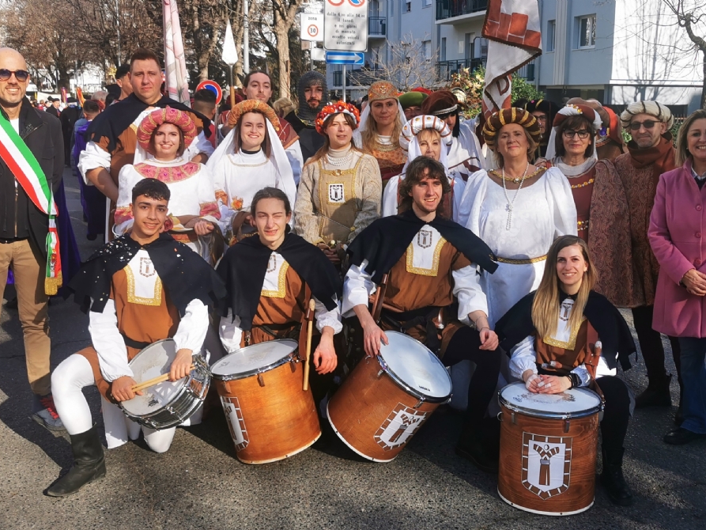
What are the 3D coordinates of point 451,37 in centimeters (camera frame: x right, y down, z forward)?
(488, -1131, 3854)

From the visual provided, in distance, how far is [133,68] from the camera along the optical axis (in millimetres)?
5933

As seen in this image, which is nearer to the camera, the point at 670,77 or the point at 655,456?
the point at 655,456

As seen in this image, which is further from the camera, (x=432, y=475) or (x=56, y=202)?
(x=56, y=202)

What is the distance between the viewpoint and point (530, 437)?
363 cm

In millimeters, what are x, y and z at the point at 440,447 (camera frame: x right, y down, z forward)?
(518, 1075, 4571)

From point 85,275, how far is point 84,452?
0.94m

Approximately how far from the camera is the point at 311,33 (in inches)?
532

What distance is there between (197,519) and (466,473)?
4.74 feet

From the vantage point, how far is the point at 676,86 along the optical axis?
30.4 m

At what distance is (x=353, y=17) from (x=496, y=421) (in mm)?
9212

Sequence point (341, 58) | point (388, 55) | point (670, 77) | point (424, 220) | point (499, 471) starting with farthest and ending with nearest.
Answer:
1. point (388, 55)
2. point (670, 77)
3. point (341, 58)
4. point (424, 220)
5. point (499, 471)

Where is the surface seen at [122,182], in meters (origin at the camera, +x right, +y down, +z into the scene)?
(-1.49, -0.53, 5.07)

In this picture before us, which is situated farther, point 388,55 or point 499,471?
point 388,55

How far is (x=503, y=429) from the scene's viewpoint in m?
3.79

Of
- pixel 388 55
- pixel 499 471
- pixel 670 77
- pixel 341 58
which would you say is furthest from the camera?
pixel 388 55

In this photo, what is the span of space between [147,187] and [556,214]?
2.48 m

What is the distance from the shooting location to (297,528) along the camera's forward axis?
368cm

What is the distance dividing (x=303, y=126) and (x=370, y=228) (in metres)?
3.44

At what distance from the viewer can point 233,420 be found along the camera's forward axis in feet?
13.7

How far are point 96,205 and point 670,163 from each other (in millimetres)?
7627

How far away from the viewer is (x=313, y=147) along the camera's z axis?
7.46 meters

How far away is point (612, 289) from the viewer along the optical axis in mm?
5018
